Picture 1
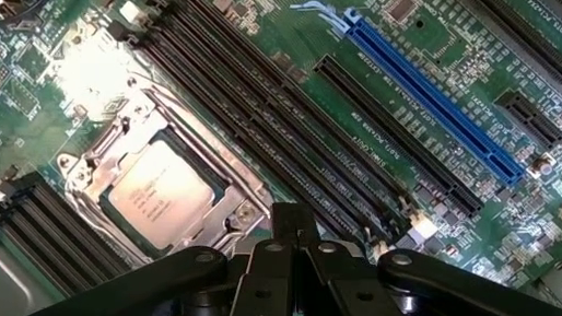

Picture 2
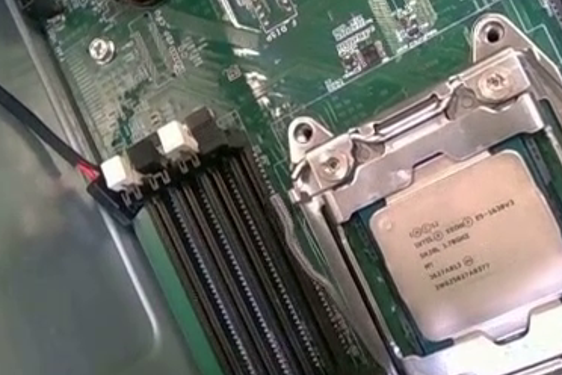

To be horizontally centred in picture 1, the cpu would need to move right.
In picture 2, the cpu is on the right.
